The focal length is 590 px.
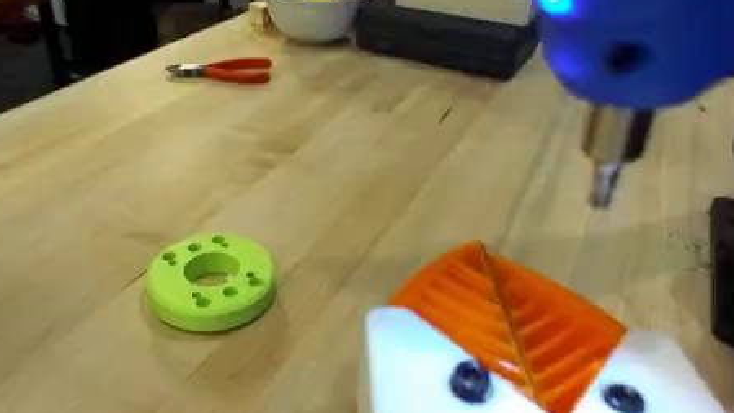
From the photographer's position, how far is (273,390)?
0.35 meters

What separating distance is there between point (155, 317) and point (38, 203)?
19.0cm

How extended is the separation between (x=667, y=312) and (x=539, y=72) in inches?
18.72

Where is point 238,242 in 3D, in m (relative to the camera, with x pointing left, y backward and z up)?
(0.095, -0.433, -0.026)

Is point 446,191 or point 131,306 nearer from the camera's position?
point 131,306

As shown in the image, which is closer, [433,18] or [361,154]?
[361,154]

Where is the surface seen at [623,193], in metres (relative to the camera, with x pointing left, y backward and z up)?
(-0.240, -0.572, 0.012)

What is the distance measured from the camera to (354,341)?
385 millimetres

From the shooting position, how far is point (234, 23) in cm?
94.6

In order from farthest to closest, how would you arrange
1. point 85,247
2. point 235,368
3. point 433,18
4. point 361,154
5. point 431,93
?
point 433,18 → point 431,93 → point 361,154 → point 85,247 → point 235,368

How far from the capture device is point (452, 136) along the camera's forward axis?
651 millimetres

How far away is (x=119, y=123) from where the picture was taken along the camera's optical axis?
630 mm

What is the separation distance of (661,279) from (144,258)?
1.298ft

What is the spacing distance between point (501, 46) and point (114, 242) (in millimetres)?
536

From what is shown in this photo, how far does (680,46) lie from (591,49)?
0.041 feet

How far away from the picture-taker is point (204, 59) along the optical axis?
807 mm

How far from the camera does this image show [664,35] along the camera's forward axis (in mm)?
91

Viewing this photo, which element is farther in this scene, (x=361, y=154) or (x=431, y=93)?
(x=431, y=93)

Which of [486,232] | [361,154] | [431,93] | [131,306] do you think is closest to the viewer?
[131,306]

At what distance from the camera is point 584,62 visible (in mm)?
100

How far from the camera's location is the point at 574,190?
57.2 centimetres

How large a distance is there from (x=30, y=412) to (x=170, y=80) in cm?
50.2

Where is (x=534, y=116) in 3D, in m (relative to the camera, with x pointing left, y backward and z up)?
(-0.194, -0.710, 0.104)
